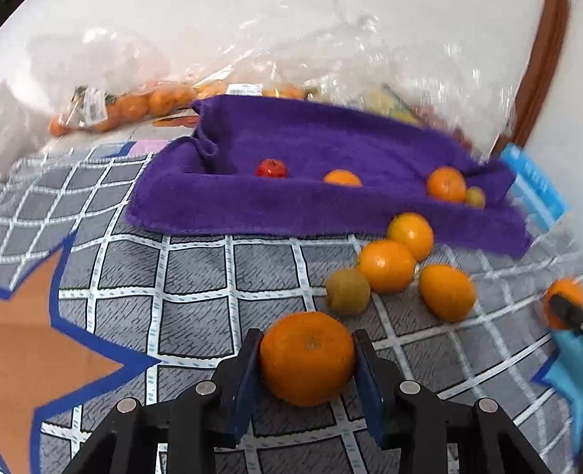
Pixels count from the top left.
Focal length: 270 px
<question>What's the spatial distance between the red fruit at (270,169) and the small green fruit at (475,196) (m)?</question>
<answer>0.214</answer>
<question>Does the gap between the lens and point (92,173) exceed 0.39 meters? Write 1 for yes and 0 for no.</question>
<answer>0</answer>
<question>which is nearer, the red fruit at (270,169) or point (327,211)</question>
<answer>point (327,211)</answer>
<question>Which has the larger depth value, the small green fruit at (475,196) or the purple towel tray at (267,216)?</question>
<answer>small green fruit</answer>
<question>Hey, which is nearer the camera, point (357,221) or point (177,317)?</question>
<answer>point (177,317)</answer>
